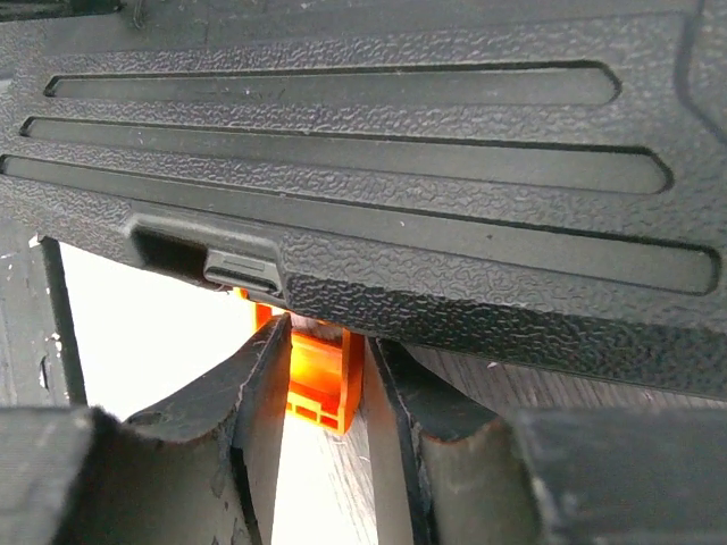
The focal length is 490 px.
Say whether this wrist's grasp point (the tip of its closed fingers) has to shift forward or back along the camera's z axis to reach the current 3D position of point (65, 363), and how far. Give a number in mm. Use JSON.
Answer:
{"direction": "forward", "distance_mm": 72}

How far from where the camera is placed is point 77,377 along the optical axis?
218 millimetres

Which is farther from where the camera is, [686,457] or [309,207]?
[309,207]

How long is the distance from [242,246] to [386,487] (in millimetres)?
53

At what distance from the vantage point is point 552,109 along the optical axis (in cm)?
7.4

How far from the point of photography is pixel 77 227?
0.12m

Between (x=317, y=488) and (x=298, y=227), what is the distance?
0.10m

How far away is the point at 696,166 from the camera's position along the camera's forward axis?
0.213 ft

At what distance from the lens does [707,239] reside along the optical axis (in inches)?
2.50

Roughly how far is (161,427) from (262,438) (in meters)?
0.03

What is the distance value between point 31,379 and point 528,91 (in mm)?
255

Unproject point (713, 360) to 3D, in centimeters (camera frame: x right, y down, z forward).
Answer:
(4.4, 1.1, 6.4)

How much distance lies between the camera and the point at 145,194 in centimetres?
11.0

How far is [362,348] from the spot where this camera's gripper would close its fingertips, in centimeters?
1.4

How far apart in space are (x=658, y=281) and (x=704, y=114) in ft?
0.07

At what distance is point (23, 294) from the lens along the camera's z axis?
238 millimetres

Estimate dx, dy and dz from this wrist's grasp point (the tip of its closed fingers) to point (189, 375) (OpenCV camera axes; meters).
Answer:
(-0.056, 0.023, 0.038)

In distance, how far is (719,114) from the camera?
0.07 m

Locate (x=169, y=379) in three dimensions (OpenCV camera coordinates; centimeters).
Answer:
(-7.7, 4.3, 19.1)

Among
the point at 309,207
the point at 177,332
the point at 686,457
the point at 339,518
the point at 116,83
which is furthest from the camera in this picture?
the point at 177,332

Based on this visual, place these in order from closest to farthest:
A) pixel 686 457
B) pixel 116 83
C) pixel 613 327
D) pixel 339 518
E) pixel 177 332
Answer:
pixel 686 457 < pixel 613 327 < pixel 116 83 < pixel 339 518 < pixel 177 332

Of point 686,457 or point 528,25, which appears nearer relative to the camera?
point 686,457

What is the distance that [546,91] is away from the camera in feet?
0.24

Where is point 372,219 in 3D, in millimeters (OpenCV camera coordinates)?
(1, -9, 85)

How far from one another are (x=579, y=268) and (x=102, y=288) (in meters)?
0.21

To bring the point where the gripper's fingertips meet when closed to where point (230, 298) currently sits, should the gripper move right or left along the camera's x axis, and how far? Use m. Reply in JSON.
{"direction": "left", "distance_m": 0.038}
